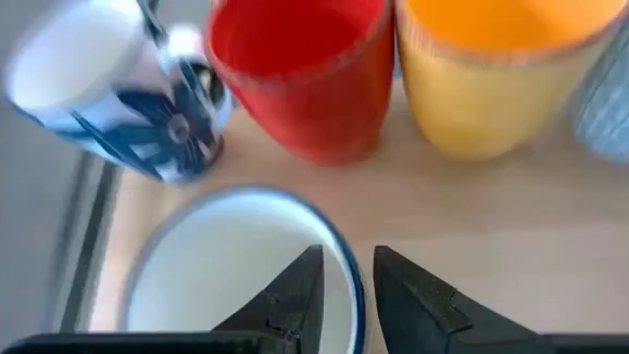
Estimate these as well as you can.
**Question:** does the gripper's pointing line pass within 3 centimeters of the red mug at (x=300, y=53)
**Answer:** no

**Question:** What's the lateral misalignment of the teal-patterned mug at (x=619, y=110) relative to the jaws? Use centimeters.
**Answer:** For the teal-patterned mug at (x=619, y=110): 13.4 centimeters to the right.

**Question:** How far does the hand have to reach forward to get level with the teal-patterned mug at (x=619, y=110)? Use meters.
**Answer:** 0.075 meters along the approach axis.

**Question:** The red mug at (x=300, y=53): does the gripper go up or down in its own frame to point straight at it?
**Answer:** In gripper coordinates, pointing straight at the red mug at (x=300, y=53) requires the gripper to move up.

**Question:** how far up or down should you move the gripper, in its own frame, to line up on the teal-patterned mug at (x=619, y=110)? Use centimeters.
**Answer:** The gripper's vertical error to the teal-patterned mug at (x=619, y=110), expressed in its own frame, is 3.9 centimeters up.

